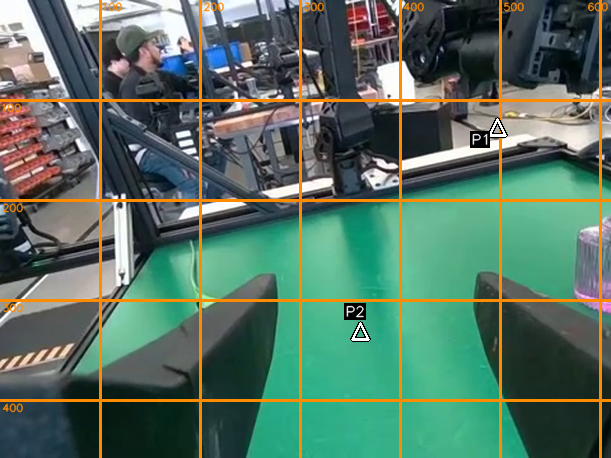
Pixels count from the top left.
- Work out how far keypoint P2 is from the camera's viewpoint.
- ~40.7 cm.
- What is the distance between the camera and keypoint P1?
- ~357.3 cm.
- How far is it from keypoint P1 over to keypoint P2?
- ~371.4 cm.
